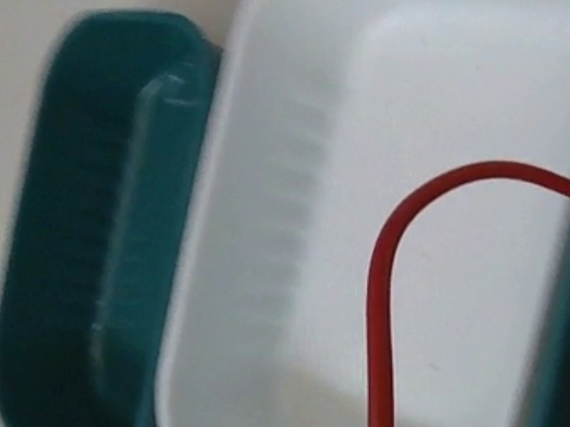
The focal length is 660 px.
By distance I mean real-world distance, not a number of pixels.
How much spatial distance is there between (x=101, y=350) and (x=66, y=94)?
164mm

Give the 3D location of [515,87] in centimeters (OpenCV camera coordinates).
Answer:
(9.3, -5.1, 25.7)

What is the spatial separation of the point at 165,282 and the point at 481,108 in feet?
0.74

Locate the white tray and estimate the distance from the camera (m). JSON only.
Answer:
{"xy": [344, 119], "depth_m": 0.316}

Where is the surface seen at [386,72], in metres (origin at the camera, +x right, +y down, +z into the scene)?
(0.047, -0.065, 0.304)

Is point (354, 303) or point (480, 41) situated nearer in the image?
point (480, 41)

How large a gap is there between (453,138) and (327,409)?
138mm

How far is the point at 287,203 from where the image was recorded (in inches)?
12.50

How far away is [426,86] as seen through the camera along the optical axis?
0.29 meters

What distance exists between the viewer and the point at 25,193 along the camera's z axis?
411 millimetres

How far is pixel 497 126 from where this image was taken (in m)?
0.26

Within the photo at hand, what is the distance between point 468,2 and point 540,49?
0.04 metres

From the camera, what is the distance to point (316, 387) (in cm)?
31.3

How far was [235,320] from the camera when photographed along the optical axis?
0.31 m

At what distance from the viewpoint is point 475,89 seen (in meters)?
0.27

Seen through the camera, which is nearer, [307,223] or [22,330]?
[307,223]

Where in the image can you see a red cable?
[373,320]

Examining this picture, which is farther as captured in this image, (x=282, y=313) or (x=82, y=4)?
(x=82, y=4)

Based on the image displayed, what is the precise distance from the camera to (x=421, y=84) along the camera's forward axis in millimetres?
290
